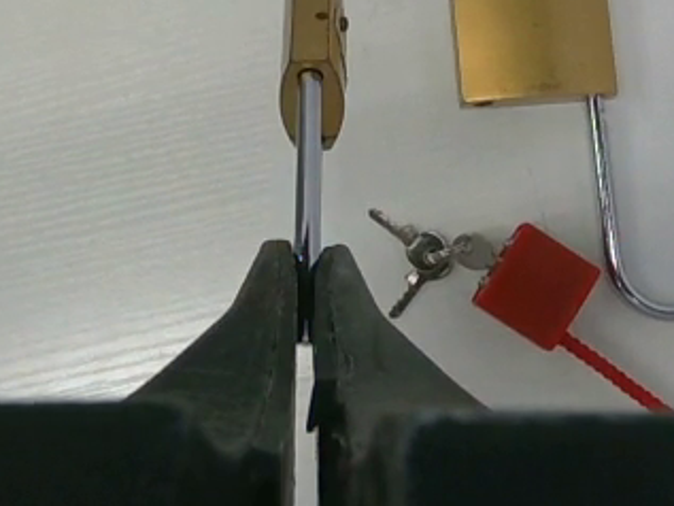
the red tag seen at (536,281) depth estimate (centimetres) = 28.5
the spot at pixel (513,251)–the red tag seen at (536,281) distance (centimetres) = 1.2
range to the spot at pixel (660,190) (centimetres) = 30.5
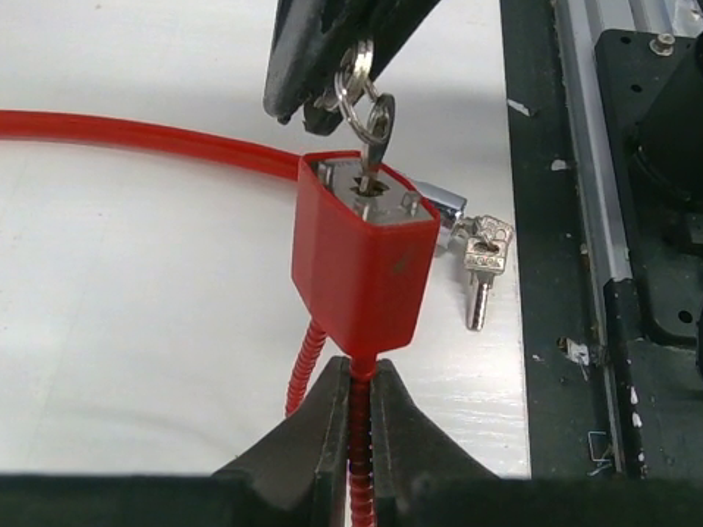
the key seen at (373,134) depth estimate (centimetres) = 10.9
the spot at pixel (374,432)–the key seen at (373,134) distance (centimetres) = 5.5
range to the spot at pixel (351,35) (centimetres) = 10.7
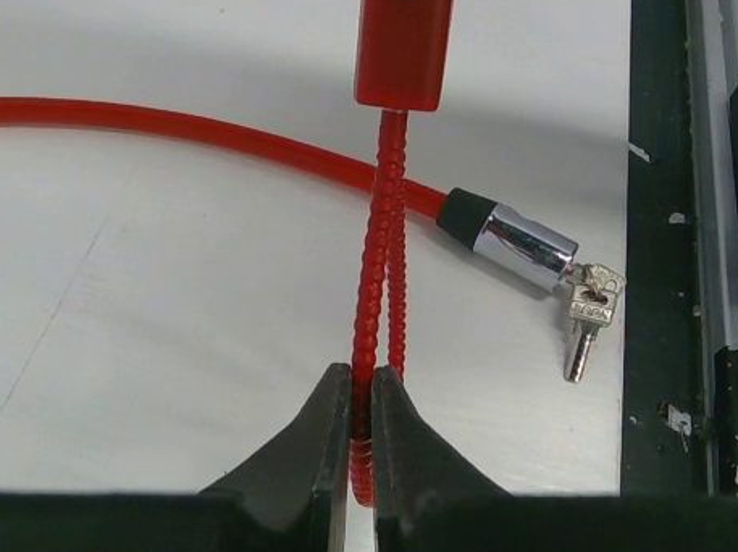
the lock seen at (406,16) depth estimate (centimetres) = 12.1
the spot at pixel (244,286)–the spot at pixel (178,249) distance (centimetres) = 3.7
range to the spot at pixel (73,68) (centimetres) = 34.4
